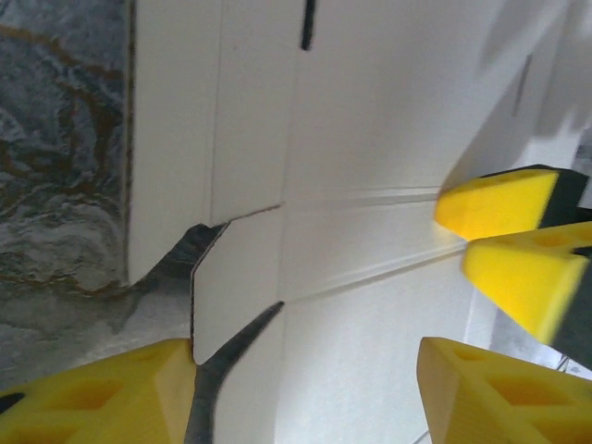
Operator: I'd like the distance from the camera to pixel (x=459, y=279). Use cm. Reply in plain English.
Robot: In this image, the depth of pixel (x=459, y=279) is roughly 25.0 centimetres.
Operator: in the picture how much farther away pixel (x=252, y=393) is than pixel (x=261, y=41)
Use cm. Reply in plain English.
Robot: Measured from the camera, pixel (x=252, y=393) sits behind pixel (x=261, y=41) by 3.1 centimetres.
Operator: Between pixel (x=459, y=279) and pixel (x=574, y=251), how far is it? Use cm. Reply in plain English.
Robot: A straight line from pixel (x=574, y=251) to pixel (x=459, y=279) would be 13.3 centimetres long.
Operator: Is pixel (x=574, y=251) in front of pixel (x=69, y=289), as seen from the camera?
Robot: no
Operator: Pixel (x=164, y=415) is how far from the camera? Use cm. Reply in plain English.
Robot: By my estimate, pixel (x=164, y=415) is 7.5 centimetres from the camera.
Operator: i need the depth for pixel (x=96, y=281)
Use cm. Reply in plain English.
Robot: By my estimate, pixel (x=96, y=281) is 9.4 centimetres from the camera.
Operator: what's the real distance pixel (x=164, y=415) to pixel (x=252, y=393)
Use cm. Reply in plain English.
Robot: Pixel (x=164, y=415) and pixel (x=252, y=393) are 7.2 centimetres apart.
